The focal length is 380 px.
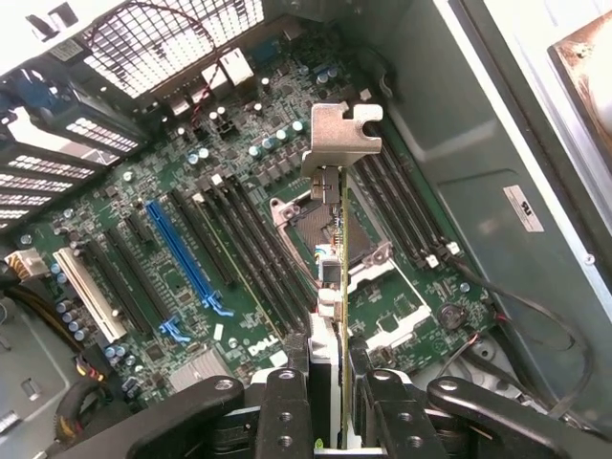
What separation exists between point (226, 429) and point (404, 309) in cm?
25.2

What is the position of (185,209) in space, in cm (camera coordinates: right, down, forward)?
(-9.7, -2.0, 30.5)

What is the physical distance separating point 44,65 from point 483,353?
38.4 centimetres

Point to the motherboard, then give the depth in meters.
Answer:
[191, 191], 0.313 meters

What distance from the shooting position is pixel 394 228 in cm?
31.8

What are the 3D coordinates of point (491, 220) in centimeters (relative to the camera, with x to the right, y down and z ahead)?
(12.9, -1.0, 25.8)

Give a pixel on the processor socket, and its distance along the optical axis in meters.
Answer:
(319, 224), 0.316 meters

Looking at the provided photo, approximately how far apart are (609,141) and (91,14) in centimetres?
40.9

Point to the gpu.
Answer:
(342,238)

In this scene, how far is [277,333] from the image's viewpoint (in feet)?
1.055

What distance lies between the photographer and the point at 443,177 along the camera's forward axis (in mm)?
290

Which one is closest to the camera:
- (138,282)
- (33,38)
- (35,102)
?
(33,38)

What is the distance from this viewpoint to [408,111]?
0.946 ft

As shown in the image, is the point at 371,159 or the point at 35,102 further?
the point at 371,159

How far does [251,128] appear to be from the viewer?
312 mm

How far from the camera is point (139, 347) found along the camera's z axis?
31.9 cm

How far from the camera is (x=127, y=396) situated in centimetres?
31.3

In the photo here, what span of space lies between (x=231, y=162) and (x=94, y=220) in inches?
4.93

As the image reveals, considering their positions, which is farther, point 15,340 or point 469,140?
point 15,340

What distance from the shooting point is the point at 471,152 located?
0.234 metres
